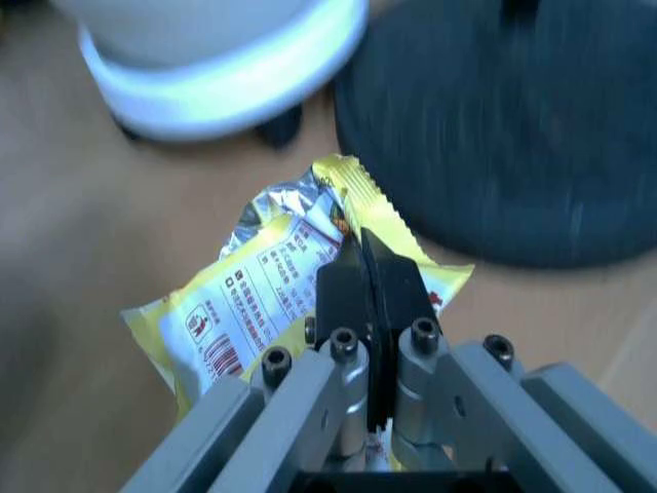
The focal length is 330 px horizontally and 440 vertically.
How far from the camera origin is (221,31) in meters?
0.34

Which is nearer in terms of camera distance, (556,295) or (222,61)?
(556,295)

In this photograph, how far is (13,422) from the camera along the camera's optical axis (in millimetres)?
316

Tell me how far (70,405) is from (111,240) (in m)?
0.15

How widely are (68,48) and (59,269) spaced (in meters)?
0.50

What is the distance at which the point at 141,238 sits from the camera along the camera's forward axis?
0.40m

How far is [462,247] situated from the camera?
0.31 meters

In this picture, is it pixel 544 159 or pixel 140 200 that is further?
pixel 140 200

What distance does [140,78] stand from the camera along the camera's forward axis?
1.206 ft

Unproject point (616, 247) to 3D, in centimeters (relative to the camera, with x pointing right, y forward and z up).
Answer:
(24.4, 27.6, 0.1)

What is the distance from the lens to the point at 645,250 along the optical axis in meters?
0.28

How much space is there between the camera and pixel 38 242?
1.404 ft

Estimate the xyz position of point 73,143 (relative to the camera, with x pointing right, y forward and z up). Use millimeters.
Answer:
(-409, 523, 127)

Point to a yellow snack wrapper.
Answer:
[257, 288]

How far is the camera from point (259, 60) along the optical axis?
355 millimetres

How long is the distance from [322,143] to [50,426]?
14.41 inches

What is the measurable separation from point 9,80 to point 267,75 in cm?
66.9

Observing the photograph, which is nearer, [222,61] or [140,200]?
[222,61]
